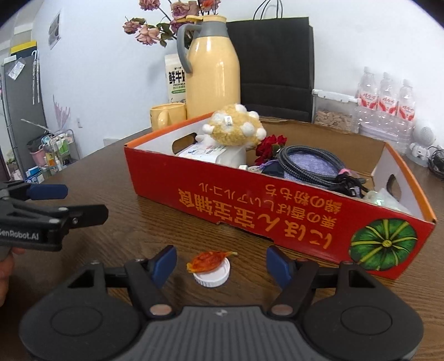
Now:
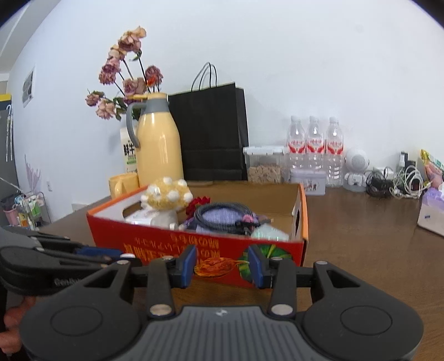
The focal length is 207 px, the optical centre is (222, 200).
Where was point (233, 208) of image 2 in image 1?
[320, 156]
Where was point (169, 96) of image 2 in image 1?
[227, 23]
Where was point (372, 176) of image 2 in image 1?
[436, 154]
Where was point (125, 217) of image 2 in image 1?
[176, 152]
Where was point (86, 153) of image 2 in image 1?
[121, 86]
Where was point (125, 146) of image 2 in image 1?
[171, 73]
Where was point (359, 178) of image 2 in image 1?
[423, 151]
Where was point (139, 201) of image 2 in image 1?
[194, 133]
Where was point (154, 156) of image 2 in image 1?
[210, 84]
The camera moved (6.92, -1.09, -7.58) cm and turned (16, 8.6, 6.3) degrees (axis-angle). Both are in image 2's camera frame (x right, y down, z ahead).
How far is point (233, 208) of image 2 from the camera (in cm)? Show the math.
In image 1: (320, 156)
Lens distortion: too large to triangulate
Estimated depth ~ 34.7 cm
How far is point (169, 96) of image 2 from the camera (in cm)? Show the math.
In image 1: (227, 23)
Lens distortion: too large to triangulate
Estimated depth ~ 63.0 cm
